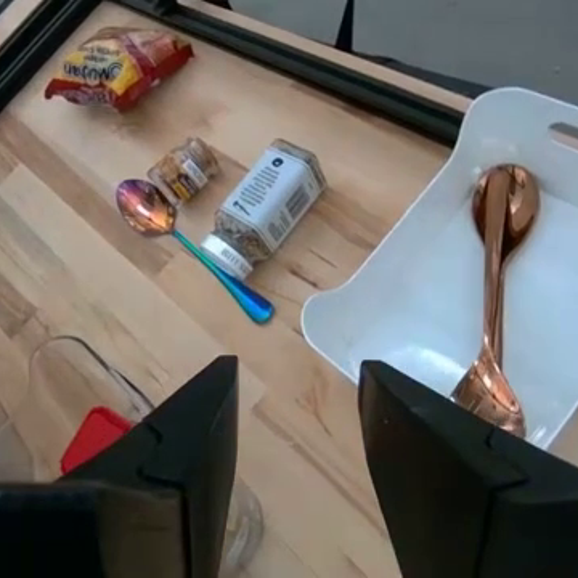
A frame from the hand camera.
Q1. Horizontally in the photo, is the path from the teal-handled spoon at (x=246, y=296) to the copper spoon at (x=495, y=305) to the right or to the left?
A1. right

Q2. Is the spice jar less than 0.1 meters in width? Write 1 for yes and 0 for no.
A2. 1

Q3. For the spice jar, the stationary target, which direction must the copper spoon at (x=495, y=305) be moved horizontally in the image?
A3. left

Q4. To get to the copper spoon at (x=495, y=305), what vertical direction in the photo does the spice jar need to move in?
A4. down

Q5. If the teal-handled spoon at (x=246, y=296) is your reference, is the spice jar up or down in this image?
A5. up

